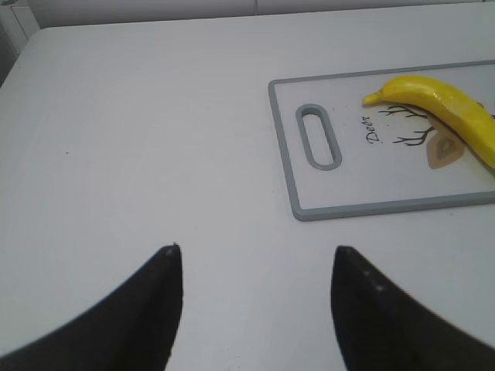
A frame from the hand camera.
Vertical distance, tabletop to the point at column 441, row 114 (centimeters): 2
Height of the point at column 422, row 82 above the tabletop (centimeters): 4
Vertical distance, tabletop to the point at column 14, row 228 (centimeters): 0
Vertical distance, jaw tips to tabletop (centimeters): 22
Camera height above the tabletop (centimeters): 33
